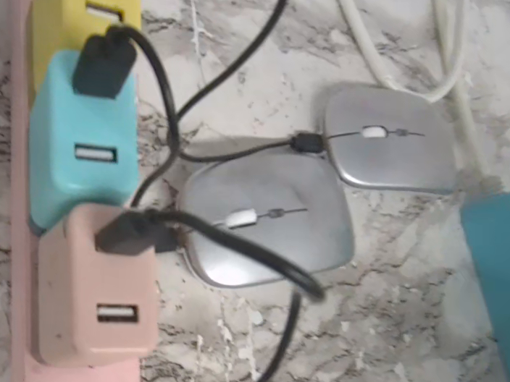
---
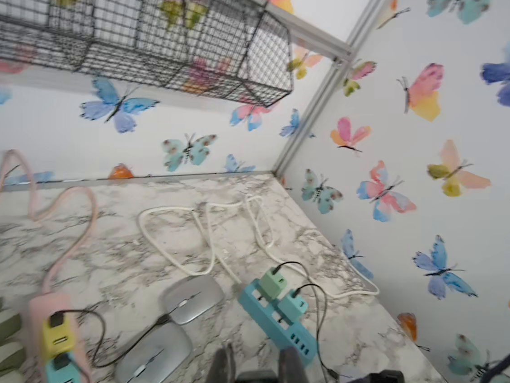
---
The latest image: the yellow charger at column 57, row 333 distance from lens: 32 cm
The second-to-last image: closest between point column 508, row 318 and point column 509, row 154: point column 508, row 318
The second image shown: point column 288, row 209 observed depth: 88 cm
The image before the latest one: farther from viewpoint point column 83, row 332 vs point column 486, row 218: point column 486, row 218
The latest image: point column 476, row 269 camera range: 70 cm
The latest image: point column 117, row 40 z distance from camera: 46 cm
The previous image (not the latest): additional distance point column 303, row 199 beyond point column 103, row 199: 12 cm
